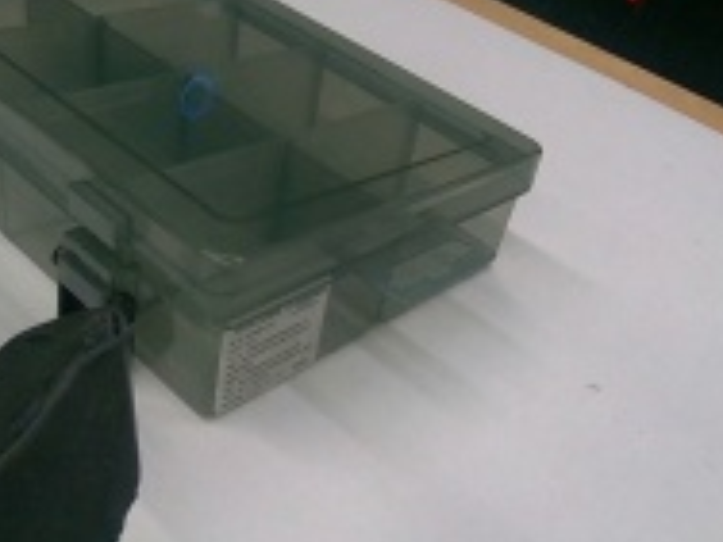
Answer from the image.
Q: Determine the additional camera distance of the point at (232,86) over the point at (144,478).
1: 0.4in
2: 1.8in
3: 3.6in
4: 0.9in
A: 3
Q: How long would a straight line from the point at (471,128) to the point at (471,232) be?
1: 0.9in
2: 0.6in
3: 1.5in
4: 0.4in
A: 3
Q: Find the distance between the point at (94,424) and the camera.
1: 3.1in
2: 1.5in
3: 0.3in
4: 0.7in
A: 1
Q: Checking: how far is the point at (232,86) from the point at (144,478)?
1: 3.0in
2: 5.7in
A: 2
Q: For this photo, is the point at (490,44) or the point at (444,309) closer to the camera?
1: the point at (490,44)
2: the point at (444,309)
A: 2
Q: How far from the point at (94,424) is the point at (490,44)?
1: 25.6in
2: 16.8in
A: 2
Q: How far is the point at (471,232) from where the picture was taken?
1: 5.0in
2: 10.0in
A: 2
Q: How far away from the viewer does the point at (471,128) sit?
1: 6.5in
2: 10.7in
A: 2
